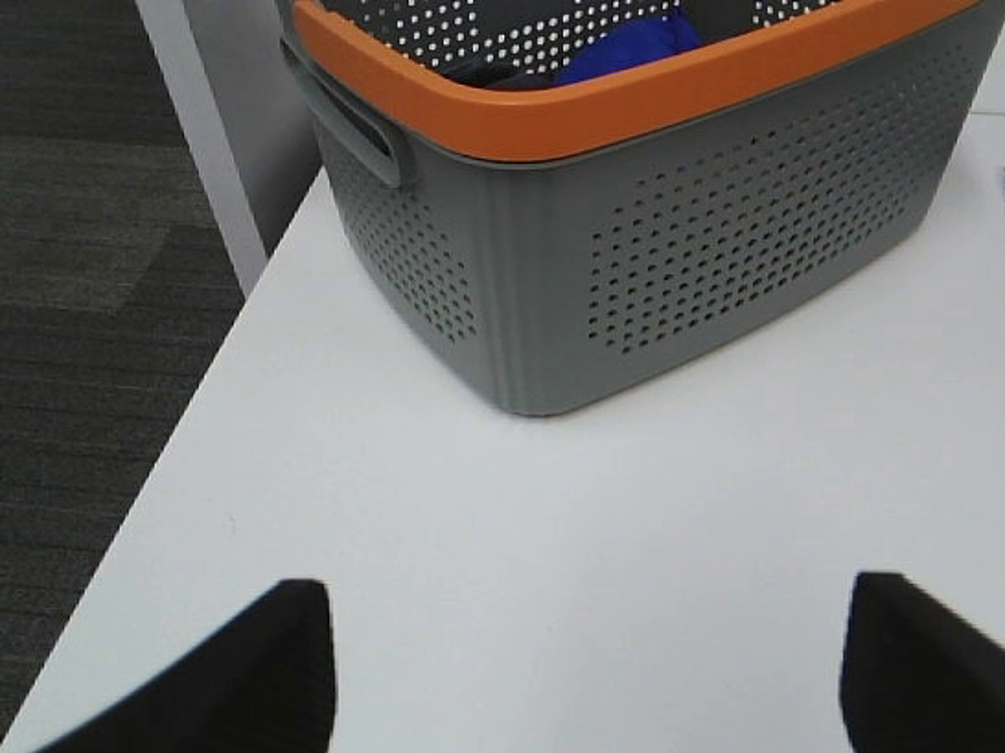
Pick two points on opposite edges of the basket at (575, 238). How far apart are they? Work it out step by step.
True span ≈ 35.0 cm
Edges: (339, 207), (926, 207)
Span in pixels = 926 − 339 = 587 px
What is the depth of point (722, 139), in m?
0.391
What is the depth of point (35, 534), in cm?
129.0
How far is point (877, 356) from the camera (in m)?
0.515
